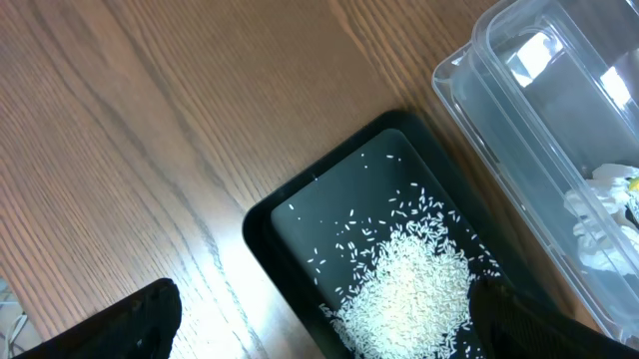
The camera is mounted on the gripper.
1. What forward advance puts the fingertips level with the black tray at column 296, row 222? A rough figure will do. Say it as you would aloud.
Two hundred two millimetres
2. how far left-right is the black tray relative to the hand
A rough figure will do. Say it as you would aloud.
Left: twenty-five millimetres
